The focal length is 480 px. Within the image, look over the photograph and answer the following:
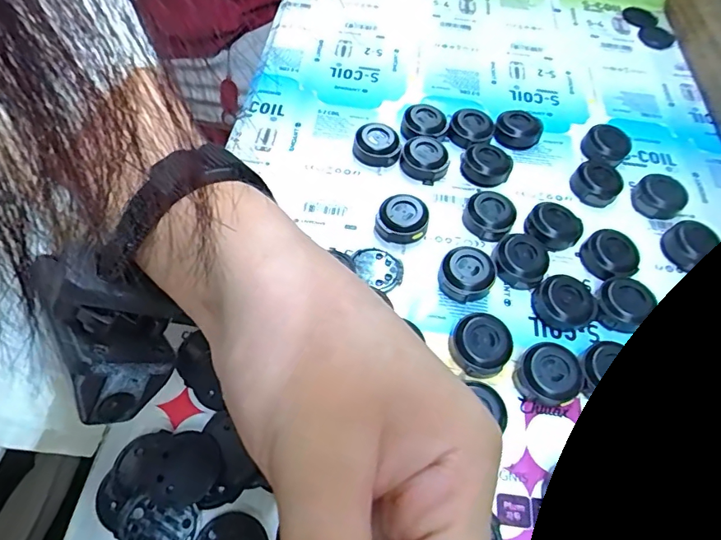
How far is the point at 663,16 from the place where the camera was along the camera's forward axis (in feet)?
1.437

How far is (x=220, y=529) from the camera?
0.632 ft

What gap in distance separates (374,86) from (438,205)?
0.382 feet

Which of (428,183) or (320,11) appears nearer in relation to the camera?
(428,183)

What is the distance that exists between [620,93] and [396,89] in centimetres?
17.7

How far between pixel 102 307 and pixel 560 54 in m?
0.392

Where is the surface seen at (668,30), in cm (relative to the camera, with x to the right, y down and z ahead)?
(27.4, -21.3, 42.3)

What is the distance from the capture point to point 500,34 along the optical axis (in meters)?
0.400

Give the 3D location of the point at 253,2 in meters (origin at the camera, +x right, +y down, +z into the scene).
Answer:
(-0.125, -0.315, 0.559)

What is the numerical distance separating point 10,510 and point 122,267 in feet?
0.482

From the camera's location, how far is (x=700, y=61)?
376 millimetres

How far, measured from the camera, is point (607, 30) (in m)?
0.423

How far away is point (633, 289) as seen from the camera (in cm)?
25.4

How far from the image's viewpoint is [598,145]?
0.318m

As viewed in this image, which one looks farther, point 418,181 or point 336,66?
point 336,66

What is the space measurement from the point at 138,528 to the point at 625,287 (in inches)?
10.15

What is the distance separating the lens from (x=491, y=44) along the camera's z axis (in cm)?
39.1

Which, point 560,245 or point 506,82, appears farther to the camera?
point 506,82

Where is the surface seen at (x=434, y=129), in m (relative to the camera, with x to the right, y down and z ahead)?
(0.050, -0.093, 0.317)

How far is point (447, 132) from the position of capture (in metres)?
0.322

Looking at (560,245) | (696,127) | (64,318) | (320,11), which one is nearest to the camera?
(64,318)

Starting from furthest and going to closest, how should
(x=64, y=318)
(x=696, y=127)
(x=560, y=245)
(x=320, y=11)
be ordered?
1. (x=320, y=11)
2. (x=696, y=127)
3. (x=560, y=245)
4. (x=64, y=318)

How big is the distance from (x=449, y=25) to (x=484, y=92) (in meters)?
0.085
